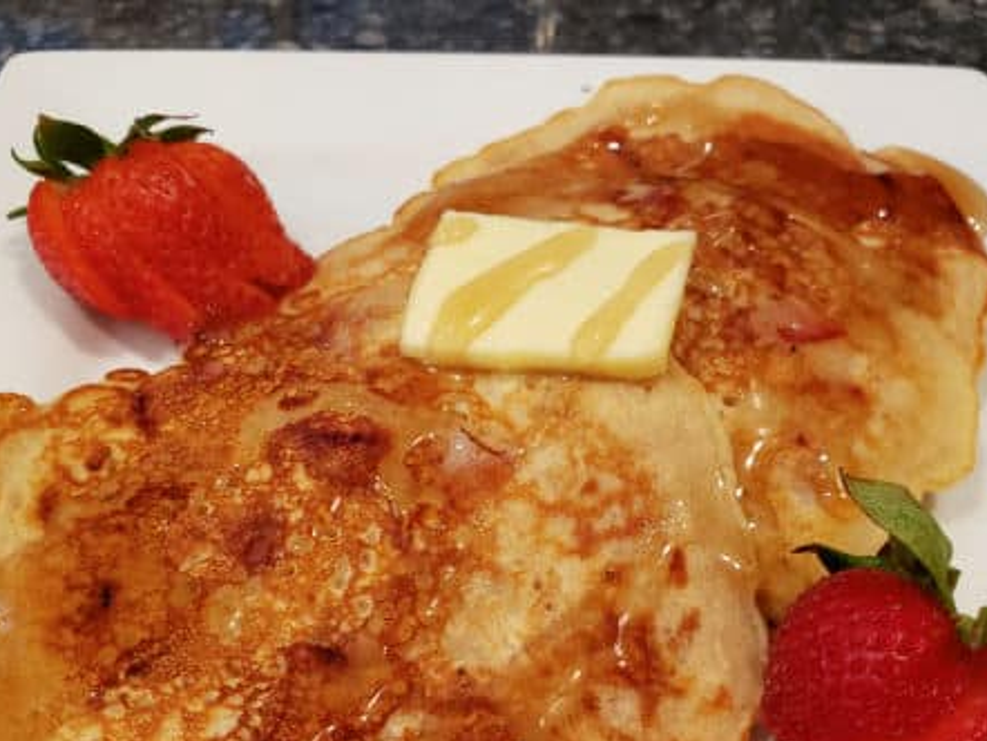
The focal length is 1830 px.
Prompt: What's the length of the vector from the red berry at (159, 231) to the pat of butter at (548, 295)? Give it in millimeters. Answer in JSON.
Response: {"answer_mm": 63}

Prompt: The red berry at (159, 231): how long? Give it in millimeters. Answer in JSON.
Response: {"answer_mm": 45}

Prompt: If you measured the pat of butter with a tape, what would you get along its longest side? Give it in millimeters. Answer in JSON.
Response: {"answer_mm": 37}

